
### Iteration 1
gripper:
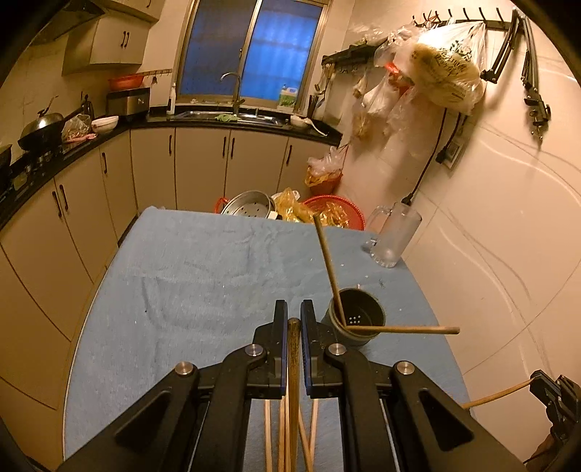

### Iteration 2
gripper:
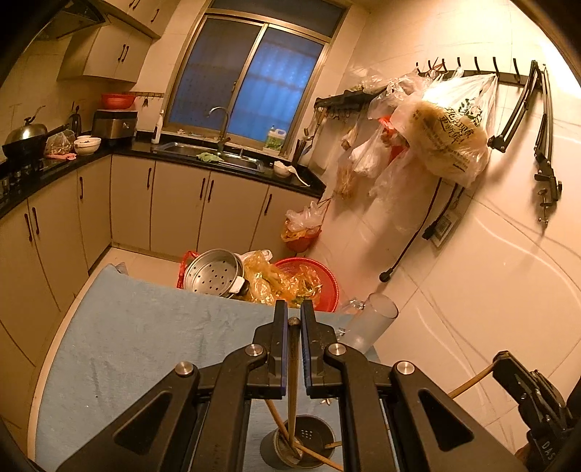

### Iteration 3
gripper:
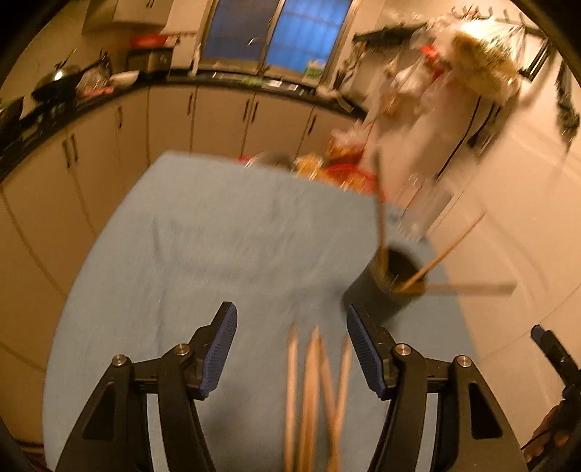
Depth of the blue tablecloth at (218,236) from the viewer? around 12.7 in
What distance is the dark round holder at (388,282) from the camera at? around 9.0 in
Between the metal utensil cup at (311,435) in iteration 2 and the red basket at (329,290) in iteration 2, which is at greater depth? the red basket
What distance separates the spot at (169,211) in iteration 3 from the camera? around 12.9 in
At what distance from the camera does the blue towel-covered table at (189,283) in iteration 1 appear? around 14.2 in
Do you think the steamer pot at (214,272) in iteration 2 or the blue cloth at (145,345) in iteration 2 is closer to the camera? the blue cloth
